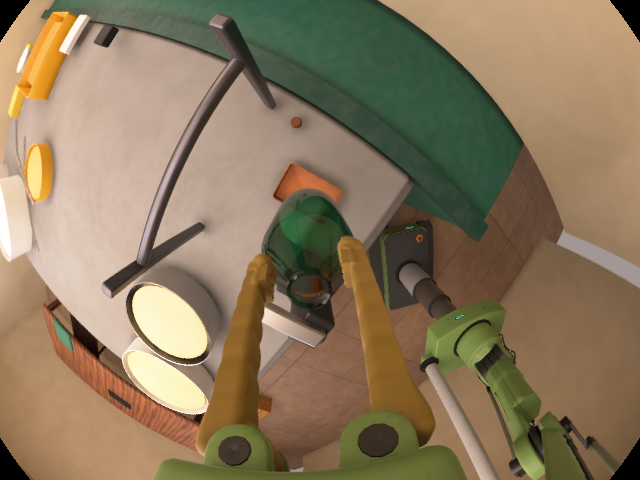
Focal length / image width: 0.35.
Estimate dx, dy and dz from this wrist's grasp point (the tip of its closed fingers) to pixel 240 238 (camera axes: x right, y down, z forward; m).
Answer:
(-0.250, -0.021, 0.540)

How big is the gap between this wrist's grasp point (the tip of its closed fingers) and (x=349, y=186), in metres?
0.549

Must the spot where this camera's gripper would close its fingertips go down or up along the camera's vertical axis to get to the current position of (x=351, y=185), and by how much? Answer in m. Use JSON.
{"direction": "up", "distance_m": 0.184}

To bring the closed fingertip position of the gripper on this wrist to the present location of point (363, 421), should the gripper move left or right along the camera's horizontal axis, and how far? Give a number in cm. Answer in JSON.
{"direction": "right", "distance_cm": 2.1}

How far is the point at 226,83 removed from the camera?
283mm

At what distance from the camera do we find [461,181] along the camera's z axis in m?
0.720

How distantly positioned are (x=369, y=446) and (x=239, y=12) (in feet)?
3.343

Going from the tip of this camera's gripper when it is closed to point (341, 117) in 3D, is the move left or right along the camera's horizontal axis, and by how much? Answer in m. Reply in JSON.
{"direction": "right", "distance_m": 0.074}

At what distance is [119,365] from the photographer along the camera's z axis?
80.70 inches

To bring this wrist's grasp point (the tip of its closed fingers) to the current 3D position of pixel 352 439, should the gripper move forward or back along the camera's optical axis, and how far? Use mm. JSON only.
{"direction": "back", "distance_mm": 135}

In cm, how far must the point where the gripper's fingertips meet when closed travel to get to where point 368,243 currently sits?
61.6

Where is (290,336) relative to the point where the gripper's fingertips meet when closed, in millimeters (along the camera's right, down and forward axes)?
(-57, 204, 311)

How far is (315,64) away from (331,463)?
14.692 ft

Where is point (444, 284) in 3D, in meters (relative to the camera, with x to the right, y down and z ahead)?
(1.127, 0.403, 1.815)

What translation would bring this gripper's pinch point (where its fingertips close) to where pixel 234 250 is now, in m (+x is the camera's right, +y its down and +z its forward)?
(-0.276, 0.019, 0.551)

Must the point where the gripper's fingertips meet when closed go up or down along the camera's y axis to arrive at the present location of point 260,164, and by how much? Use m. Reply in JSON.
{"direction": "up", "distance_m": 0.245}

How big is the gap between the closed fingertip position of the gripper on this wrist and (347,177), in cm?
54.9

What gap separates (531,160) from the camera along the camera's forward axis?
4.874 ft

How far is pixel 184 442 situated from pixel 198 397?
1716mm

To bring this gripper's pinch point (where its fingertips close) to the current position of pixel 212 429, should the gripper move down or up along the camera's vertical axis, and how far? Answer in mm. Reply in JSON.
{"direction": "down", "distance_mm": 38}
